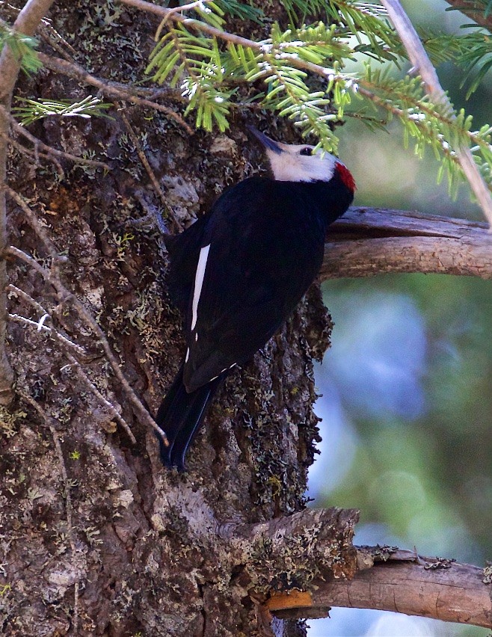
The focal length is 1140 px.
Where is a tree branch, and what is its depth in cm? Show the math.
Location: (109, 87)
Opposite edges: (37, 55), (193, 130)
Apparent size = √((193 - 37)² + (130 - 55)²) = 173 px
True size ≈ 8.9 cm
Depth = focal length · true size / apparent size = 1140 · 8.9 / 173 = 58.6 cm
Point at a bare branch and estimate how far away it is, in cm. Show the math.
Location: (81, 309)
Opposite edges: (9, 188), (166, 444)
Apparent size = √((166 - 9)² + (444 - 188)²) = 300 px
True size ≈ 14.9 cm
Depth = focal length · true size / apparent size = 1140 · 14.9 / 300 = 56.6 cm
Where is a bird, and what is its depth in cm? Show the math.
Location: (245, 273)
Opposite edges: (161, 458), (311, 147)
Apparent size = √((311 - 161)² + (458 - 147)²) = 345 px
True size ≈ 23.1 cm
Depth = focal length · true size / apparent size = 1140 · 23.1 / 345 = 76.3 cm
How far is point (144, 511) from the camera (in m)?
0.700
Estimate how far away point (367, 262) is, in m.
0.806
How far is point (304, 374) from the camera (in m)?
0.830
